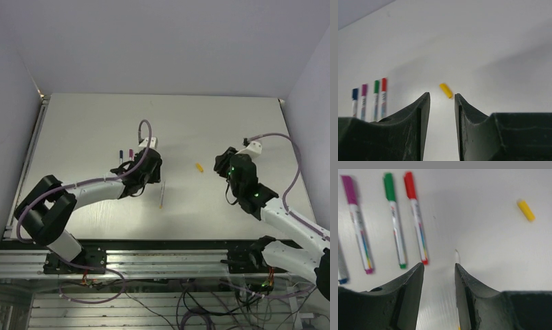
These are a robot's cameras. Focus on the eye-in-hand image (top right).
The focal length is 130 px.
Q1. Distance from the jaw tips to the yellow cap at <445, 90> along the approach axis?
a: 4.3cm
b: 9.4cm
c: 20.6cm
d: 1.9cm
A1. b

